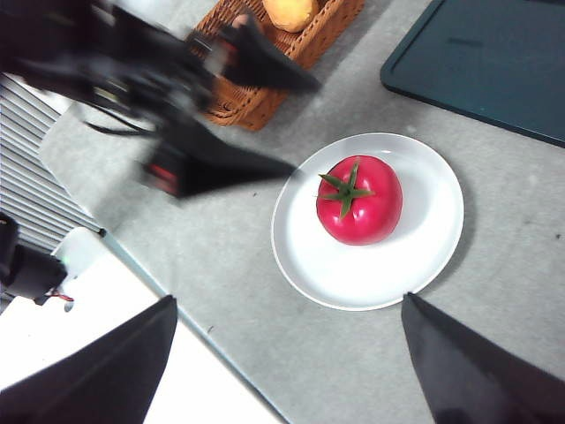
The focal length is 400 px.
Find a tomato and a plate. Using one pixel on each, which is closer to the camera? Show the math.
Tomato: at (359, 192), depth ≈ 34.3 cm
Plate: at (336, 274), depth ≈ 38.3 cm
Compare the depths: 34.3 < 38.3
Answer: tomato
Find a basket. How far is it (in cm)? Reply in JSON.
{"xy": [248, 108], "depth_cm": 45.1}
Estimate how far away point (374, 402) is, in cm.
32.6
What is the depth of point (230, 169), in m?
0.256
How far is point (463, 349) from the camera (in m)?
0.087
